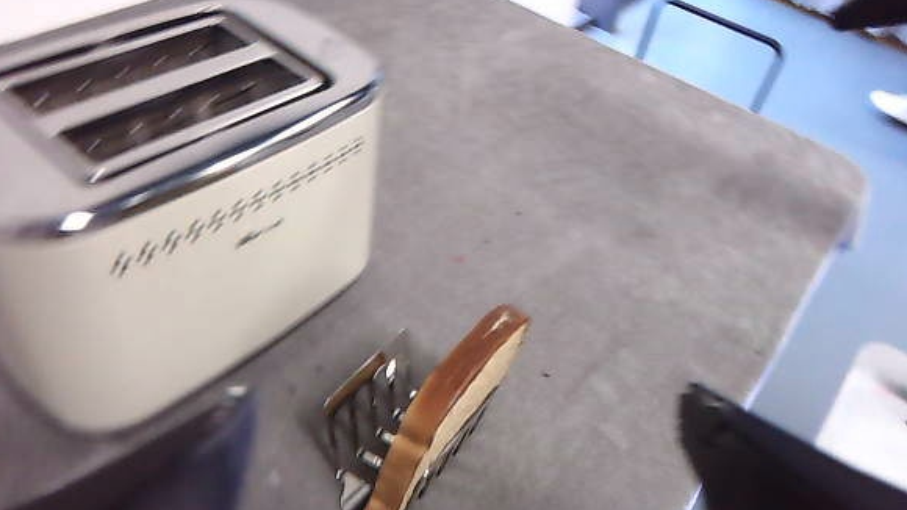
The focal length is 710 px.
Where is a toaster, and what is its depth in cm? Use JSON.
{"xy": [169, 165], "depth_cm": 35.3}
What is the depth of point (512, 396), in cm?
50.8
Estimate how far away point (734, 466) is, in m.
0.112
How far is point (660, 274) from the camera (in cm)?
62.5
